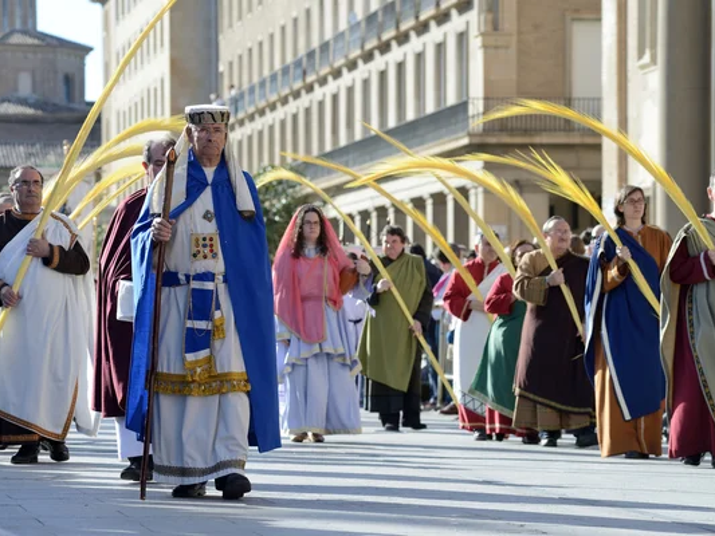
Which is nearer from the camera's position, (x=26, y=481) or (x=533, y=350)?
(x=26, y=481)

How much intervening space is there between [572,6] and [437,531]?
134 ft

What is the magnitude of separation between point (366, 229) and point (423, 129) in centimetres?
1041

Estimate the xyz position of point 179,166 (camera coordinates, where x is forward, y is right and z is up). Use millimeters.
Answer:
(11759, -963, 547)

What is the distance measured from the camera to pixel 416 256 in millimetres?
21453

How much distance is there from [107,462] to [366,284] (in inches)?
265

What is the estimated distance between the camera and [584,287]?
57.8 feet

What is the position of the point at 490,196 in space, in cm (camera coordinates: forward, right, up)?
(4978, 304, 164)

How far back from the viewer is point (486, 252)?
69.9 feet

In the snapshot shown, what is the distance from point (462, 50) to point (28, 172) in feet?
123

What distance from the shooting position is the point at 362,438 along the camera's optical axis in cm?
1889

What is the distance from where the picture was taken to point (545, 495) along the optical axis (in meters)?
11.9

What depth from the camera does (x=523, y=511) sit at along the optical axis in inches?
423

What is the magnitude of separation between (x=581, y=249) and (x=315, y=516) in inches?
332

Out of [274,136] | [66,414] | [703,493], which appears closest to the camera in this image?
[703,493]

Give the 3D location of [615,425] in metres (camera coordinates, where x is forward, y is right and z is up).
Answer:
(15.87, 1.88, -1.15)

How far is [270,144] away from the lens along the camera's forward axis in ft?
251

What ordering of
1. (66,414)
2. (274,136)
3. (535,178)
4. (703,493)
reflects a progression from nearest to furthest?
(703,493) → (66,414) → (535,178) → (274,136)

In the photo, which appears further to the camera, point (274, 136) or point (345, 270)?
point (274, 136)

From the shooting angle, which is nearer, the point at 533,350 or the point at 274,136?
the point at 533,350

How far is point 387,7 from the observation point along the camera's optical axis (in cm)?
5794

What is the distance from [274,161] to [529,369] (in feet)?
188

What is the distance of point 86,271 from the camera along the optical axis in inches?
594
